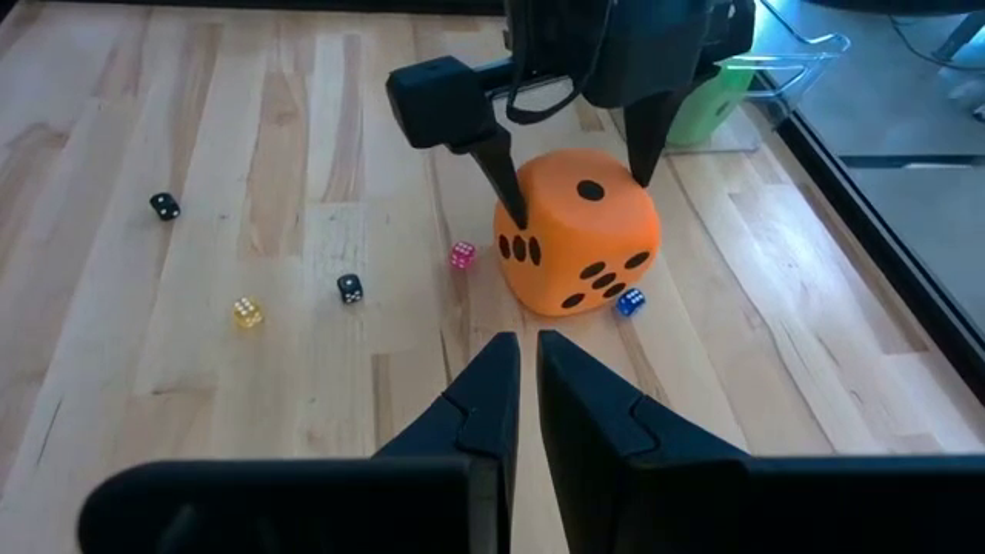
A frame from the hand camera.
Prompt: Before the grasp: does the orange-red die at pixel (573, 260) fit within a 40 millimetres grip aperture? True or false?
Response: False.

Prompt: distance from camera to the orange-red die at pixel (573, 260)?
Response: 288 millimetres.

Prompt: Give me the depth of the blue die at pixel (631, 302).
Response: 341 millimetres.

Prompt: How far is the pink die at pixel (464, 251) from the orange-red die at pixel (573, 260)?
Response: 88 millimetres.

